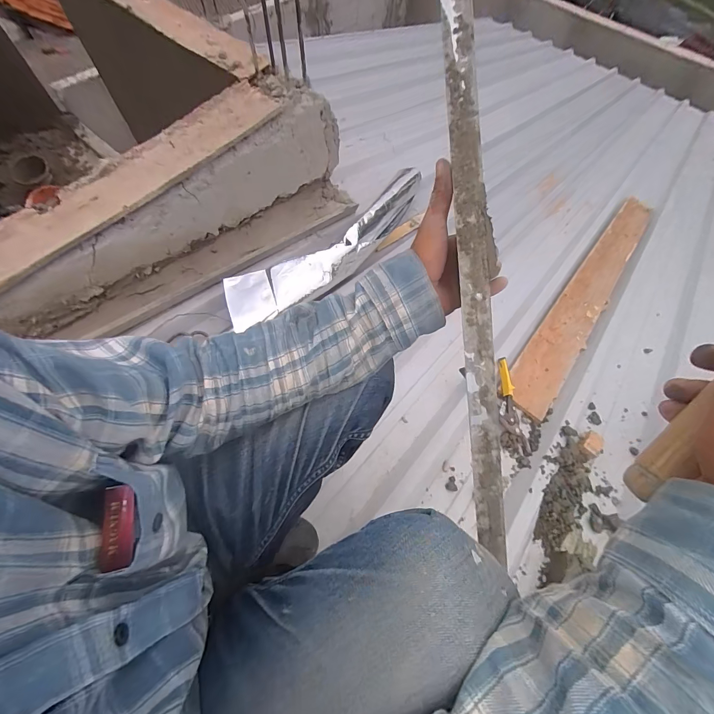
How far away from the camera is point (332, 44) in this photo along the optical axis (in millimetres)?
2138

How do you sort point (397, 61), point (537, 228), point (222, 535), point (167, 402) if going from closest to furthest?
point (167, 402) → point (222, 535) → point (537, 228) → point (397, 61)

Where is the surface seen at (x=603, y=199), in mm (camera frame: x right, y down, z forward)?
(1173, -752, 1638)

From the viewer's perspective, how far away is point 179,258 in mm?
861

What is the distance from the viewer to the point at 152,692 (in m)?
0.209

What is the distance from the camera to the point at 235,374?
309mm

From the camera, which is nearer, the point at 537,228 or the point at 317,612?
the point at 317,612

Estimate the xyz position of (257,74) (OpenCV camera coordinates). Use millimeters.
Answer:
(-258, -729, 888)

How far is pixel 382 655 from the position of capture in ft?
0.628

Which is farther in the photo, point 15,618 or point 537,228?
point 537,228

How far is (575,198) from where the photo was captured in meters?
1.595

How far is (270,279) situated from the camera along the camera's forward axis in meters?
0.851

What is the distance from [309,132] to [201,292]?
536mm

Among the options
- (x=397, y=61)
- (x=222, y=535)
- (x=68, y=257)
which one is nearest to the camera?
(x=222, y=535)

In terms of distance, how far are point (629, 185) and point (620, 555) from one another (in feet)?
7.455

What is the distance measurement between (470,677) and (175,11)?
1493mm

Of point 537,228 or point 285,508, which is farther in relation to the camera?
point 537,228

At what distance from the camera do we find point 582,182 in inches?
67.03

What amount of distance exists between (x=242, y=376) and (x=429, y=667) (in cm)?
24.2

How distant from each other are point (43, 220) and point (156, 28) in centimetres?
74.5

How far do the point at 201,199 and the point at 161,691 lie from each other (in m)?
0.868

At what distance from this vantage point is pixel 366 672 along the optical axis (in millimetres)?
192

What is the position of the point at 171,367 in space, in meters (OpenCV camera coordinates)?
(-0.154, 0.009, 0.286)
